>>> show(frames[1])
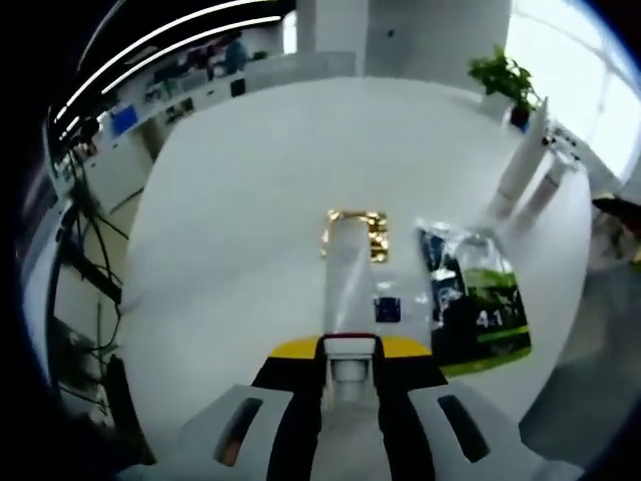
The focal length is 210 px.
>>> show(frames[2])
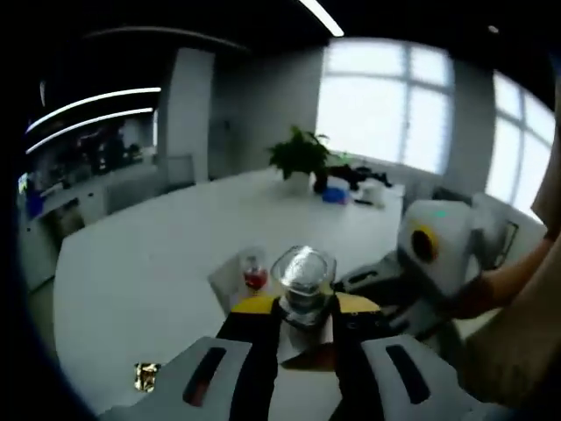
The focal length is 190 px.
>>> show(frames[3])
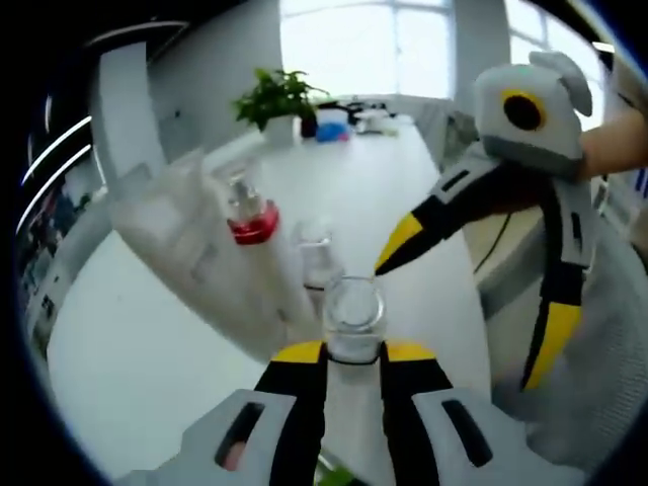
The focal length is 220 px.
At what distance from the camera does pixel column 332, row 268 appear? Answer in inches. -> 5.5 inches
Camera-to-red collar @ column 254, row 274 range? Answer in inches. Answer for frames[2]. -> 10.1 inches
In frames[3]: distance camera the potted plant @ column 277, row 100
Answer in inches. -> 26.0 inches
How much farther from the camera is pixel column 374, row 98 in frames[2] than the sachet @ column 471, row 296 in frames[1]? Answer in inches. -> 61.8 inches
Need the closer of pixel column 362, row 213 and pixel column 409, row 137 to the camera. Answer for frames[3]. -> Pixel column 362, row 213
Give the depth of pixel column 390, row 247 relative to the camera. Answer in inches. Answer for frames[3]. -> 5.8 inches
